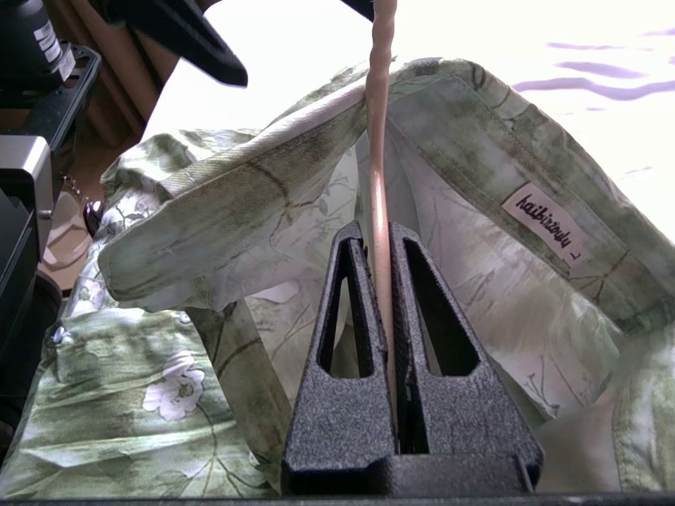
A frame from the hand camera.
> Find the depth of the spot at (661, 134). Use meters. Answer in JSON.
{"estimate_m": 0.357}
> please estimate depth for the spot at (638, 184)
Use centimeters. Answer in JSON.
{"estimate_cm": 33.4}
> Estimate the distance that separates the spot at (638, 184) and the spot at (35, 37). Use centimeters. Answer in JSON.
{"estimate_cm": 66.5}
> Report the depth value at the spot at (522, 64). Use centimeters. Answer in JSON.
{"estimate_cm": 44.5}
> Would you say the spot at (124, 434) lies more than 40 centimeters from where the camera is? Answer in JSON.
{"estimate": false}
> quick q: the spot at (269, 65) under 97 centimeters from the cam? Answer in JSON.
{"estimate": true}
